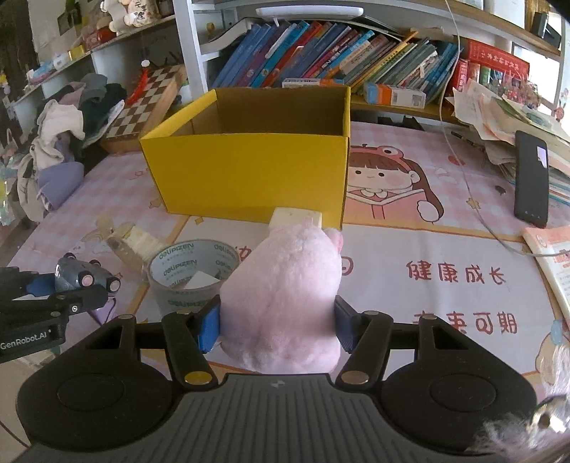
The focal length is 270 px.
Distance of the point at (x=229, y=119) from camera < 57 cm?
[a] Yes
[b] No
a
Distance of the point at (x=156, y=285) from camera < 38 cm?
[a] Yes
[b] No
a
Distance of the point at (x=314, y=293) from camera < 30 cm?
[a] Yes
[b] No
a
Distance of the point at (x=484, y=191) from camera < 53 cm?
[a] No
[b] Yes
b
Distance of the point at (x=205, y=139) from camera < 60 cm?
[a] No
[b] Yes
b
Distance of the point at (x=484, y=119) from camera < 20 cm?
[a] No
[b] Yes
a
